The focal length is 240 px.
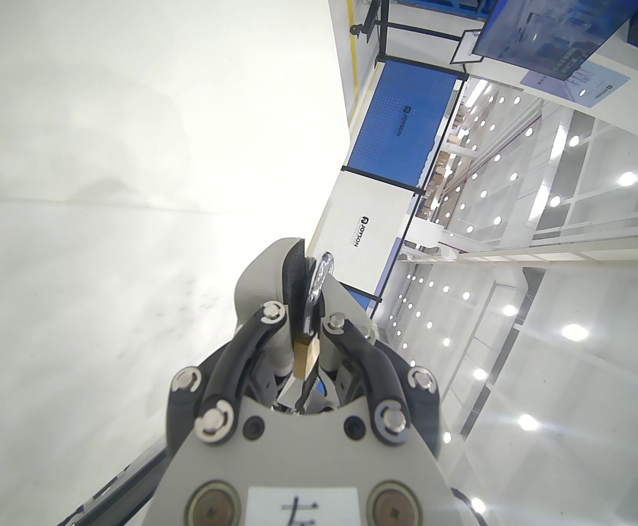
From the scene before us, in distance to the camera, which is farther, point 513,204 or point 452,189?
point 452,189

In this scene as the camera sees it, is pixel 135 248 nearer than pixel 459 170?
Yes

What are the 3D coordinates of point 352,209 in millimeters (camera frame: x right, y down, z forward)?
(552, -686, 3095)

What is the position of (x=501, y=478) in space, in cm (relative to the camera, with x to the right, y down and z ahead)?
(395.1, 447.6, 442.1)

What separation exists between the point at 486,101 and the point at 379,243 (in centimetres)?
611.3

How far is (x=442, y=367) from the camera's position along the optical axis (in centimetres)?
691.3

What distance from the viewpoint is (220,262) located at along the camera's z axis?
271mm

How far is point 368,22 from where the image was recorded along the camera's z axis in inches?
73.83

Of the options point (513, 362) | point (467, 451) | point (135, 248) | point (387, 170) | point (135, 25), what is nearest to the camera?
point (135, 25)

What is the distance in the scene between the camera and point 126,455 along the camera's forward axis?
0.252 m

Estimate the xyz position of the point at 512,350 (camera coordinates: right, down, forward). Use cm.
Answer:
(449.2, 194.7, 504.2)

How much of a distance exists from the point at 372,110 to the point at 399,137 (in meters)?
0.516

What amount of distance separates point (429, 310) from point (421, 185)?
5510 mm

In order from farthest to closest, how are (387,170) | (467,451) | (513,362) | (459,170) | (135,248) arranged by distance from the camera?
(459,170), (467,451), (513,362), (387,170), (135,248)

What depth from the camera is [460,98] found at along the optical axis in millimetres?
2748

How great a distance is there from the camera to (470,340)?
20.960ft

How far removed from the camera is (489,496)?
4.527 meters

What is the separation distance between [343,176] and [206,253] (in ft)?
10.337

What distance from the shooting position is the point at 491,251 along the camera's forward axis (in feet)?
18.774

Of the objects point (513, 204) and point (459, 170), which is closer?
point (513, 204)

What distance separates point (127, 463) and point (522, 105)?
7.839 m

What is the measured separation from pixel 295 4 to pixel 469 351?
25.853 feet

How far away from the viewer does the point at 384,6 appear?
7.396 feet
